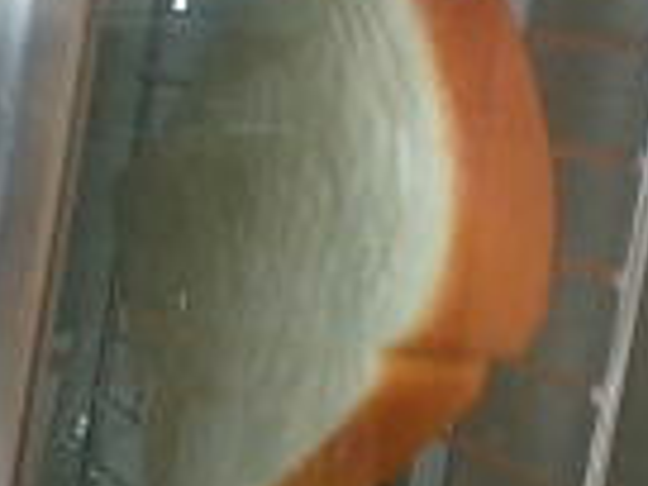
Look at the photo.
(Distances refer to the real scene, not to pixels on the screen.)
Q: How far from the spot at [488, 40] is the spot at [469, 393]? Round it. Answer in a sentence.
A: The Euclidean distance from the spot at [469, 393] to the spot at [488, 40] measures 6 cm.
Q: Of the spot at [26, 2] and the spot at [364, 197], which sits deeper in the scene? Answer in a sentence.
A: Between the spot at [26, 2] and the spot at [364, 197], the object deeper in the scene is the spot at [364, 197].
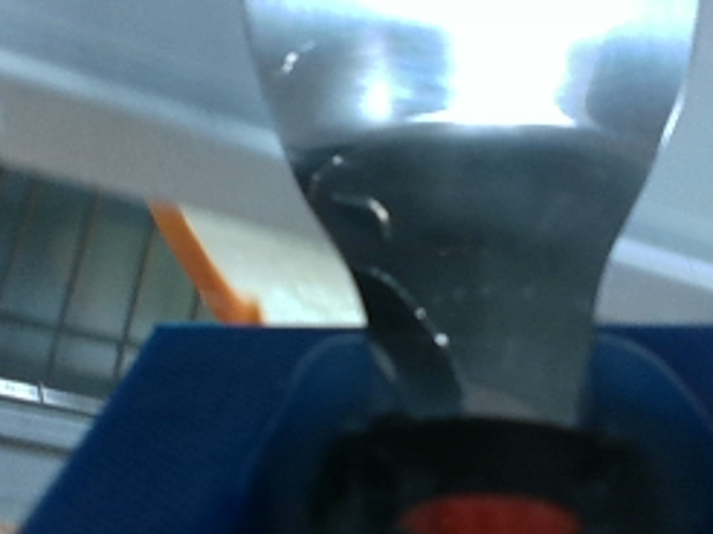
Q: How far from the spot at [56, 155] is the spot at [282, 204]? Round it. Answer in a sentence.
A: The Euclidean distance from the spot at [282, 204] to the spot at [56, 155] measures 4 cm.
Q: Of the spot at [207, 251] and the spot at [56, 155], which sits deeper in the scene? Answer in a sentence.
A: Between the spot at [207, 251] and the spot at [56, 155], the object deeper in the scene is the spot at [207, 251].
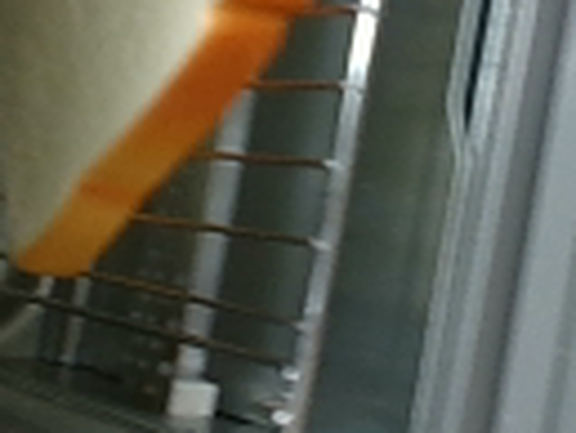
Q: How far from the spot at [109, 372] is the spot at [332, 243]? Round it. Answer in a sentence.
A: The Euclidean distance from the spot at [332, 243] to the spot at [109, 372] measures 18 cm.
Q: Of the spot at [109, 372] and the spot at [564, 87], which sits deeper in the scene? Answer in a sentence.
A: Between the spot at [109, 372] and the spot at [564, 87], the object deeper in the scene is the spot at [109, 372].
